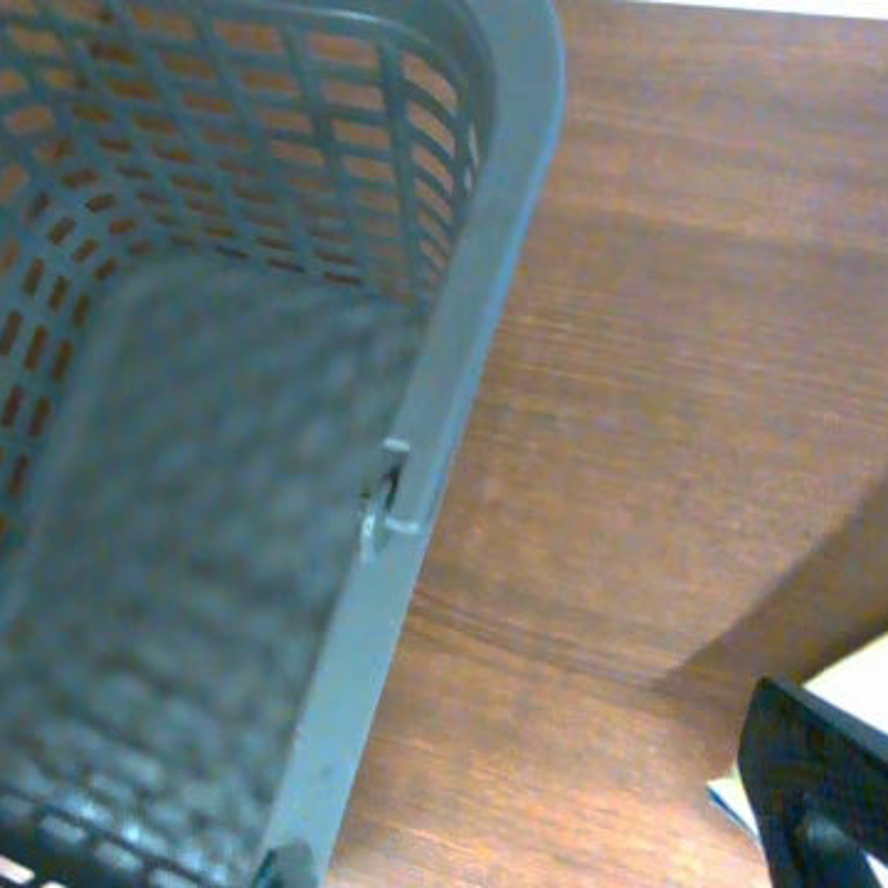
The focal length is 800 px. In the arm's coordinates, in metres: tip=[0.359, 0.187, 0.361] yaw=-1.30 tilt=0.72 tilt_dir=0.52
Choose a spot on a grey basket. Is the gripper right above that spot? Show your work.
Grey basket: at (45, 262)
Where the gripper would land: (489, 659)
Error right in the picture ≈ -0.238 m
Error up in the picture ≈ 0.218 m
Picture right, in the arm's axes = (cos(yaw), sin(yaw)) = (cos(-1.30), sin(-1.30)) = (0.267, -0.964)
Picture up, in the arm's axes = (-sin(yaw), cos(yaw)) = (0.964, 0.267)
Move = error right × picture right + error up × picture up = -0.238 × (0.267, -0.964) + 0.218 × (0.964, 0.267) = (0.147, 0.288) m
New position = tip + move = (0.359, 0.187) + (0.147, 0.288) = (0.506, 0.475) m
Length of the move = √(0.147² + 0.288²) = 0.323 m
Lined up (within 0.02 m)? 0.323 ≥ 0.02, so no
